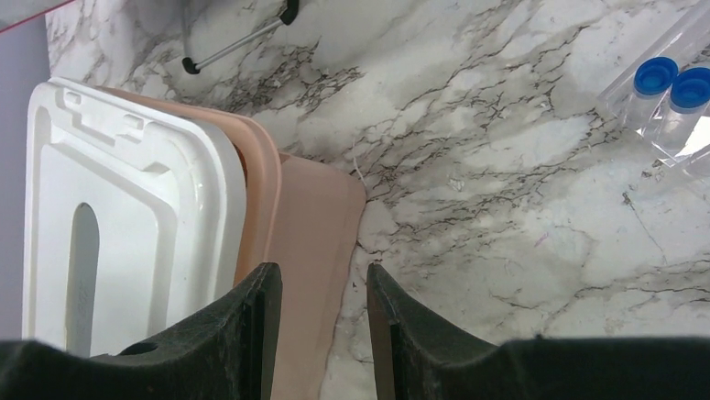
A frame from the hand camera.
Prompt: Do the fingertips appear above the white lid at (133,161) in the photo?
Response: no

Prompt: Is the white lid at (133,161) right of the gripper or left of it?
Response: left

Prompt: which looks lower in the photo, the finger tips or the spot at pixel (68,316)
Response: the spot at pixel (68,316)

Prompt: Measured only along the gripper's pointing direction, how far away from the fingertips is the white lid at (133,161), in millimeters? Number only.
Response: 65

